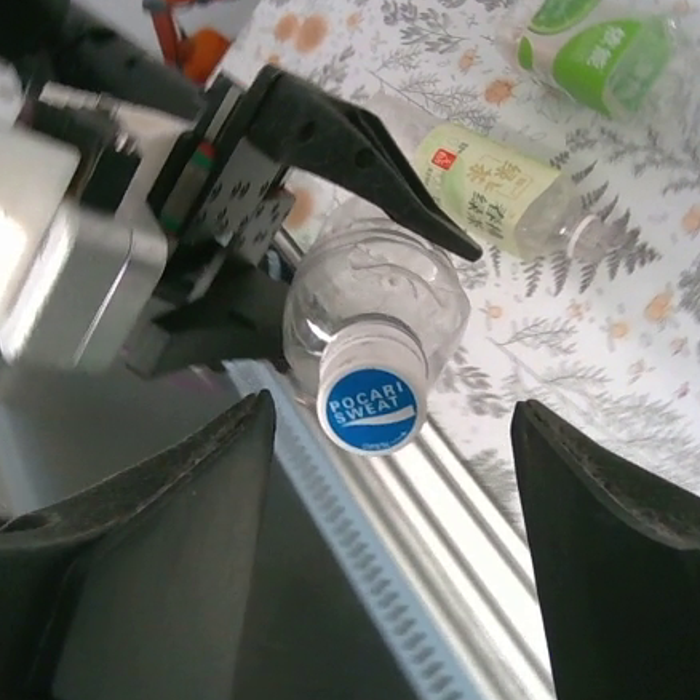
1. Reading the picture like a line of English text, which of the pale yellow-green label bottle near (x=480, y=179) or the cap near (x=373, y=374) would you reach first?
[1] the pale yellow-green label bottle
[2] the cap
[2]
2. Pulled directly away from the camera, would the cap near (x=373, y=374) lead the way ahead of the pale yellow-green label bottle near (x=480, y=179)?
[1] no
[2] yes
[1]
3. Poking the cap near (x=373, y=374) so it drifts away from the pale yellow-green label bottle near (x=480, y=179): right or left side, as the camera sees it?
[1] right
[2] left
[1]
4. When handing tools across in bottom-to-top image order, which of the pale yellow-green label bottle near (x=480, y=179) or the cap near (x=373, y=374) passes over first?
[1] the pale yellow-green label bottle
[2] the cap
[2]
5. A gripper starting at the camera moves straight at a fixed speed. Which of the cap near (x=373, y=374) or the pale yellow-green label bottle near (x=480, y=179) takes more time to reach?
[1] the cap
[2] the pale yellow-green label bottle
[2]
